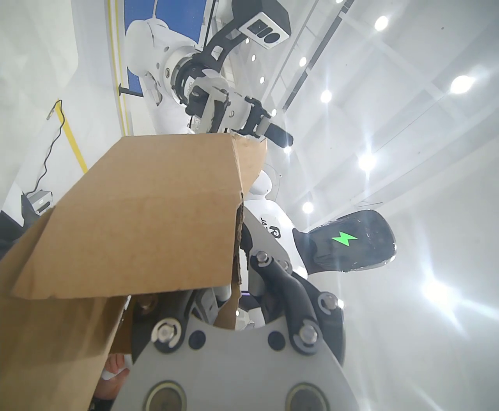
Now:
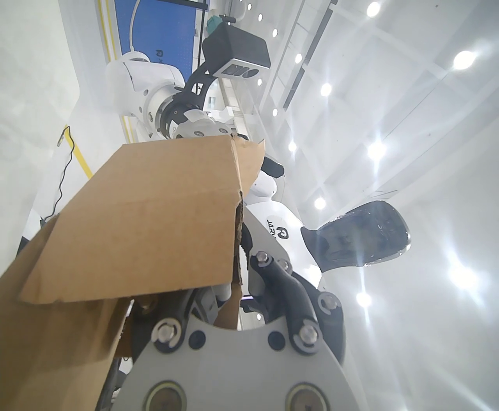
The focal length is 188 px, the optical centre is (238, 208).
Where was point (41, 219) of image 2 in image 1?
[22, 194]
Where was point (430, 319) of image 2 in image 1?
[401, 328]
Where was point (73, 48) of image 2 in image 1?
[75, 19]
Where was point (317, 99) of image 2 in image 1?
[316, 104]
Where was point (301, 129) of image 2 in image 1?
[297, 132]
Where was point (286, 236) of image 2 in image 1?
[278, 235]
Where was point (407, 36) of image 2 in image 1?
[410, 54]
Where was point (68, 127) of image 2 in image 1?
[59, 101]
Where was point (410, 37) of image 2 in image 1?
[413, 56]
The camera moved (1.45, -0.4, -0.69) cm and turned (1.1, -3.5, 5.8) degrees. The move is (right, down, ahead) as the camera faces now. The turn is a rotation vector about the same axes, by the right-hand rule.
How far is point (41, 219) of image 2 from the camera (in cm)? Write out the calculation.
In image 1: (22, 194)
Lens distortion: too large to triangulate
Estimated depth ≈ 69.4 cm
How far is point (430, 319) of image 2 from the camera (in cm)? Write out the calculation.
In image 1: (401, 328)
Lens distortion: too large to triangulate
Estimated depth ≈ 259.0 cm
